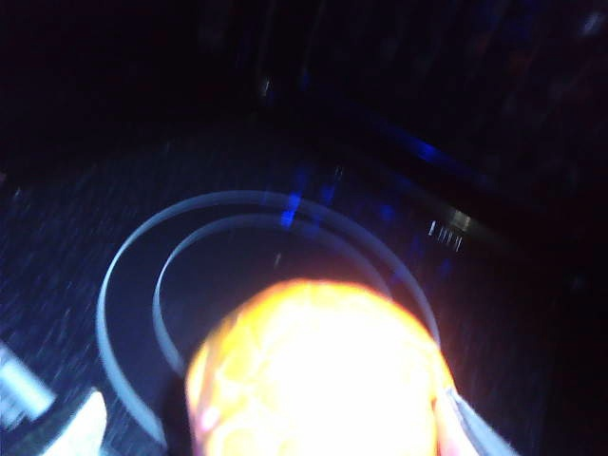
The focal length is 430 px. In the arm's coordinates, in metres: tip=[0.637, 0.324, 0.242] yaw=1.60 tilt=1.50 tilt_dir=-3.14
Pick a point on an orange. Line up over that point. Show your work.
Orange: pixel (318, 375)
Going straight down, the gripper lands at: (266, 399)
Offset right in the picture ≈ 0.011 m
Offset up in the picture ≈ 0.005 m
Picture right, in the arm's axes = (cos(yaw), sin(yaw)) = (cos(1.60), sin(1.60)) = (-0.029, 1.000)
Picture up, in the arm's axes = (-sin(yaw), cos(yaw)) = (-1.000, -0.029)
Move = offset right × picture right + offset up × picture up = 0.011 × (-0.029, 1.000) + 0.005 × (-1.000, -0.029) = (-0.005, 0.011) m
New position = tip + move = (0.637, 0.324) + (-0.005, 0.011) = (0.632, 0.335) m
Distance to move = √((-0.005)² + 0.011²) = 0.012 m
Lined up already (within 0.02 m)? 0.012 < 0.02, so yes
